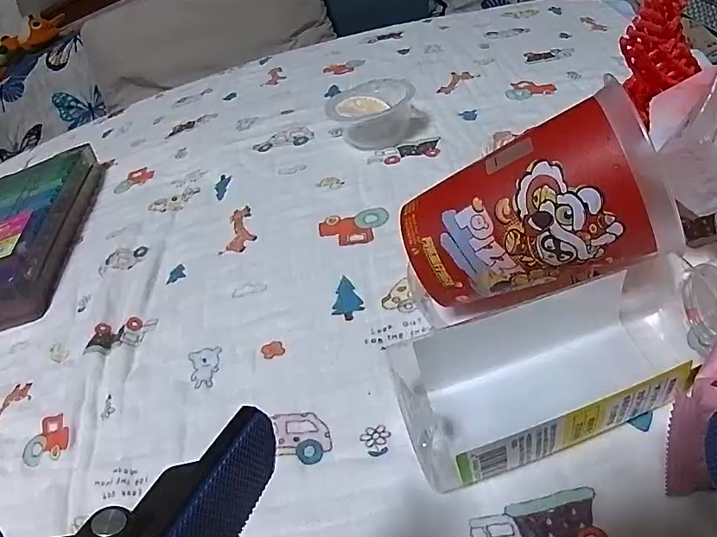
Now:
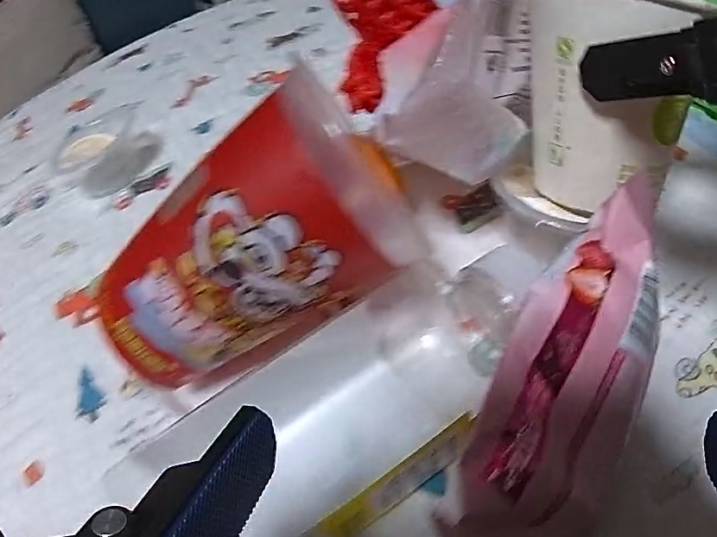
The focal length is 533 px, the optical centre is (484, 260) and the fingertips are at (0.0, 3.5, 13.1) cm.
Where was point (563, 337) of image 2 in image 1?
out of view
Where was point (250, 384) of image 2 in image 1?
[510, 316]
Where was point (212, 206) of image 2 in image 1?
[538, 169]
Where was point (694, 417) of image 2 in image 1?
out of view
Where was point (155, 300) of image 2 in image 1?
[467, 228]
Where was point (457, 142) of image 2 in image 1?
[694, 183]
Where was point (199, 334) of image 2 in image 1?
[498, 262]
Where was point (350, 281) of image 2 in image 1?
[621, 251]
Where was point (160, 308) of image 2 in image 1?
[471, 235]
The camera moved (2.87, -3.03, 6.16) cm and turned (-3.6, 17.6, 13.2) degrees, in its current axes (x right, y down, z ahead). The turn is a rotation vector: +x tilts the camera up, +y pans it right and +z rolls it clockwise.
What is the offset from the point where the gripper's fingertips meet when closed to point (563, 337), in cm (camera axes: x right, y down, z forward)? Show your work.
Same point in image 1: out of view, so can't triangulate
Estimated depth ≈ 14.7 cm
Right of the camera = (x − centre x) × depth ÷ focal length = (563 − 484) × 14.7 ÷ 533 = 2.2 cm
Down from the camera = (y − centre y) × depth ÷ focal length = (337 − 260) × 14.7 ÷ 533 = 2.1 cm
Offset = (right, down, depth) − fingertips = (2.2, 2.1, 14.7) − (0.0, 3.5, 13.1) = (2.2, -1.4, 1.6) cm
Would the fingertips close on that exact spot? no
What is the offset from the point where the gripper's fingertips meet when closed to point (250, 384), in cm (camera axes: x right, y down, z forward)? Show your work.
Same point in image 1: (510, 316)
Lens distortion: too large to triangulate
Estimated depth ≈ 16.0 cm
Right of the camera ≈ -7.7 cm
Down from the camera ≈ 4.1 cm
Offset = (right, down, depth) − fingertips = (-7.7, 4.1, 16.0) − (0.0, 3.5, 13.1) = (-7.7, 0.6, 2.9) cm
Would the fingertips close on that exact spot? no
